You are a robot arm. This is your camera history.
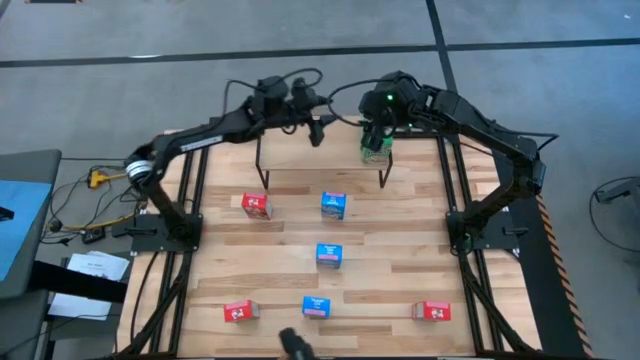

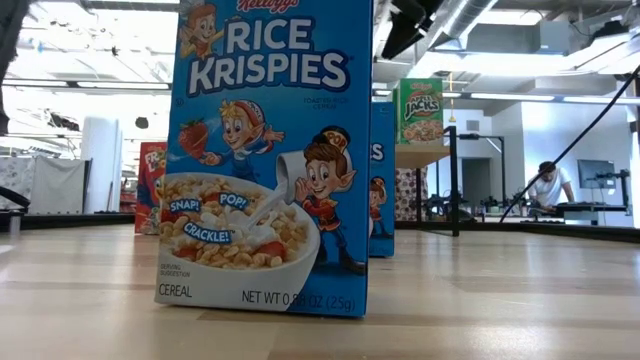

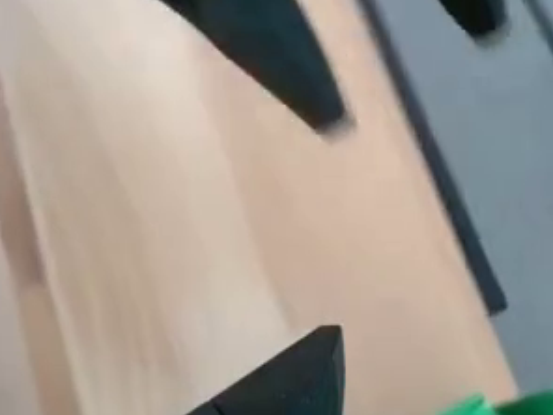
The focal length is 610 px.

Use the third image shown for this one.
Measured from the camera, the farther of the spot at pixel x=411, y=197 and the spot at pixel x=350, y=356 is the spot at pixel x=411, y=197.
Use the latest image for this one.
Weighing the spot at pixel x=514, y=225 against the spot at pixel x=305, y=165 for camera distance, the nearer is the spot at pixel x=305, y=165.
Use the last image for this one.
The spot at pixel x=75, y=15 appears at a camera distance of 336 millimeters.
